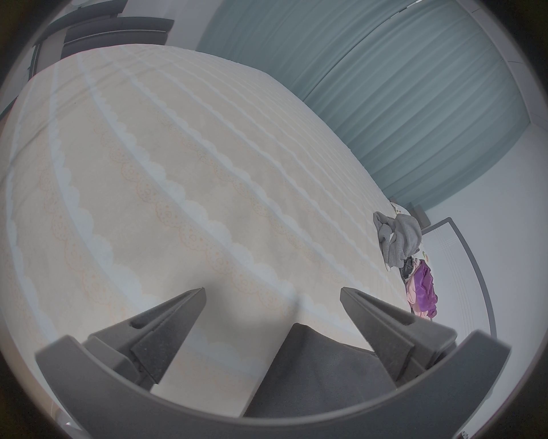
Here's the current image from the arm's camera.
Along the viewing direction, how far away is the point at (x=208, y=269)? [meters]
0.108 m.
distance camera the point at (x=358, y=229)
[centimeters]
31.4 cm.
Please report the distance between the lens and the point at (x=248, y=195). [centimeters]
16.7 cm.
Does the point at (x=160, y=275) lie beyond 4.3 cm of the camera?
Yes.
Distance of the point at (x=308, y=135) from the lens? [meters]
0.440 m.
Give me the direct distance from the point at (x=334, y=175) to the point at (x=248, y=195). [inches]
12.1 in.
